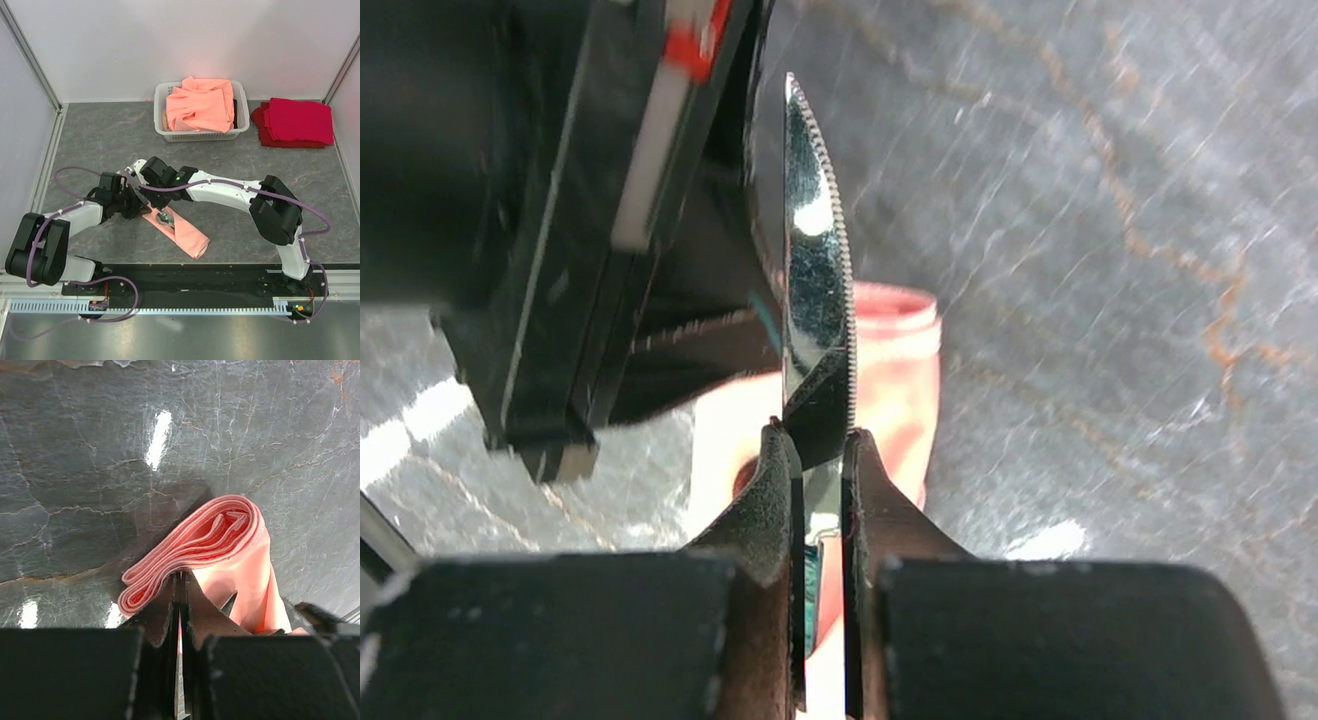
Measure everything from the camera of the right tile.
Question: Point x=1236, y=239: less than 30 centimeters from camera? Write 1 for yes and 0 for no.
Answer: 1

Question: Give me the depth of point x=1272, y=297. (Unit: cm) Number only.
Answer: 19.1

Question: How far is the knife at x=817, y=271 from where the picture was taken in cm? Number only.
Answer: 13.2

Question: Is point x=1307, y=276 in excess of 40 centimeters from the lens? Write 1 for yes and 0 for no.
Answer: 0

Question: how far the knife at x=817, y=271 from point x=482, y=519
(Unit: cm) Number only.
Answer: 18.6

Question: Find the distance between point x=473, y=379 and point x=1108, y=108. (Unit: cm) Number only.
Answer: 18.8

Question: Which is farther from the spot the photo was taken from, point x=482, y=519 or point x=1132, y=300?
Answer: point x=482, y=519

Question: What's the range from the camera to point x=473, y=379 in cm? Number only.
Answer: 10.7

